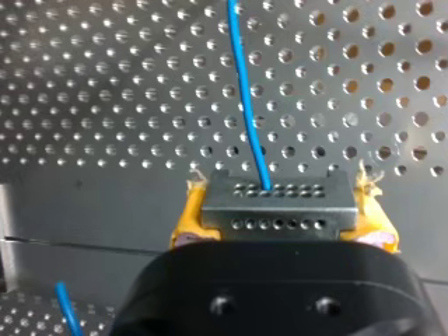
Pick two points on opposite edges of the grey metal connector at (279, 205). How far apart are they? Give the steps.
True size ~ 4.2 cm
Edges: (203, 205), (354, 205)
Size in pixels = 354 - 203 = 151 px
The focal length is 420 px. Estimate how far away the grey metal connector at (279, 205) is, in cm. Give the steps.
Distance = focal length * true size / size in pixels = 420 * 4.2 / 151 = 11.7 cm
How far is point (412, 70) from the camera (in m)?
0.26
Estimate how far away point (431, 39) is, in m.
0.25
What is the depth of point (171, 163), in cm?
33.3
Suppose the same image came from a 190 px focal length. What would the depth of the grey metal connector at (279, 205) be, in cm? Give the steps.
Distance = focal length * true size / size in pixels = 190 * 4.2 / 151 = 5.3 cm
